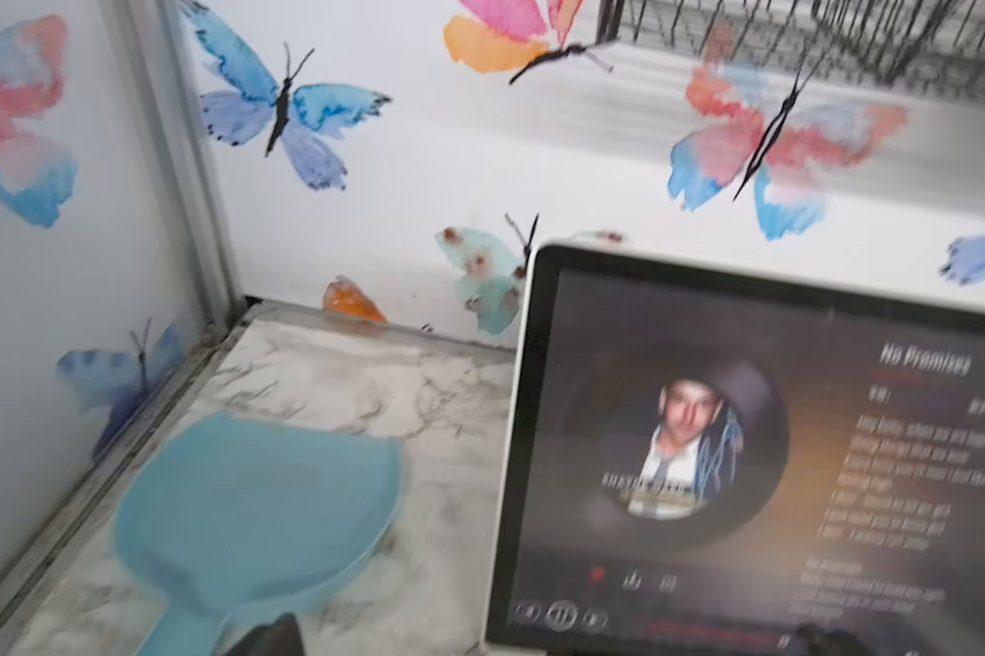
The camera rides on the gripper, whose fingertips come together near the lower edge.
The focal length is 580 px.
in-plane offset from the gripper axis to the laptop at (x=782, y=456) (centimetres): right: 10.7, then down: 7.8
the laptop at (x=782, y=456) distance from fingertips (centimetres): 19.7
